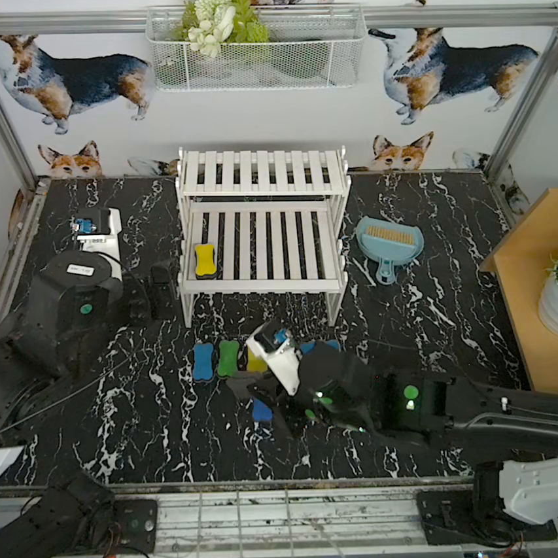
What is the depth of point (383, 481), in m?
0.811
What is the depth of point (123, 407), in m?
0.877
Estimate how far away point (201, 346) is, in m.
0.947
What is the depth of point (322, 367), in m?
0.550
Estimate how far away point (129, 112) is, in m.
1.127
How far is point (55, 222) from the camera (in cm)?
115.6
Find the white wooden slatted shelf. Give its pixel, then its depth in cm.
(254, 222), 98.2 cm
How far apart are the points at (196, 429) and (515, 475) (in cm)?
48.8
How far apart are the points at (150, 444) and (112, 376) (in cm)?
14.7
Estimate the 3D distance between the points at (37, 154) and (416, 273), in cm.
94.1
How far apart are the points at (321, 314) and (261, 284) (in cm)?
19.4
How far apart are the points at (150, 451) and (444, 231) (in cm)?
78.3
